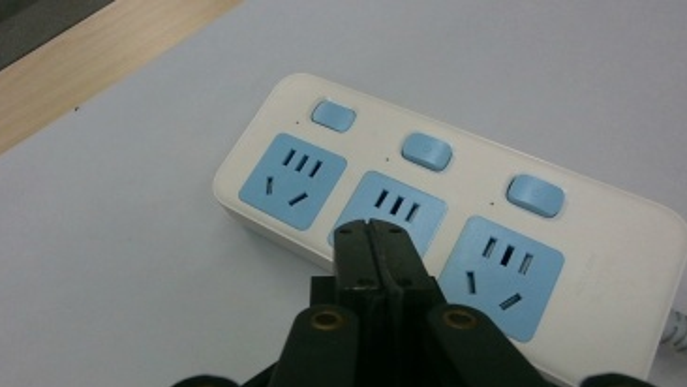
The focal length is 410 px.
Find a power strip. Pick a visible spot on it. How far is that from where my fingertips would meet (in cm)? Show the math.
Where the fingertips would meet: pixel (371, 249), depth ~ 11.2 cm
Power strip: pixel (554, 250), depth ~ 13.7 cm
Ahead = object depth - fingertip depth = 13.7 - 11.2 = 2.5 cm
Right of the fingertips ~ 6.5 cm
Down from the fingertips ~ 0.2 cm
Total distance = sqrt(ahead**2 + right**2 + down**2) = sqrt(2.5**2 + 6.5**2 + 0.2**2) = 7.0 cm
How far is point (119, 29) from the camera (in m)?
0.292
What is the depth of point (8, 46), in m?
1.343
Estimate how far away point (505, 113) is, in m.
0.193
